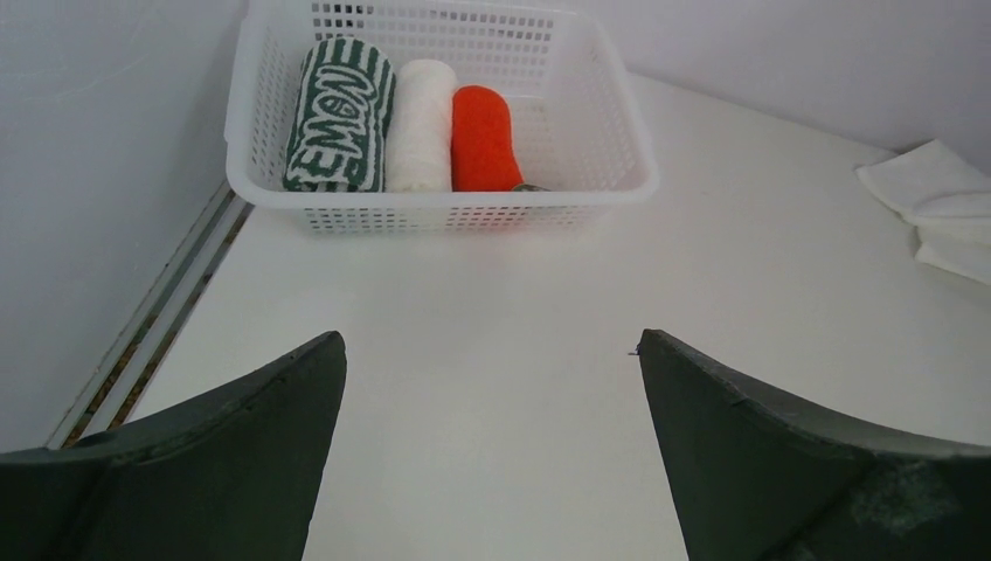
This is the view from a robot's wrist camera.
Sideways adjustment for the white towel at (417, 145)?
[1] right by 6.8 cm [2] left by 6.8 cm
2
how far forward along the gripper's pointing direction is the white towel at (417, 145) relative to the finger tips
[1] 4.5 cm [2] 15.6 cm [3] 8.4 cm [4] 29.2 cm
4
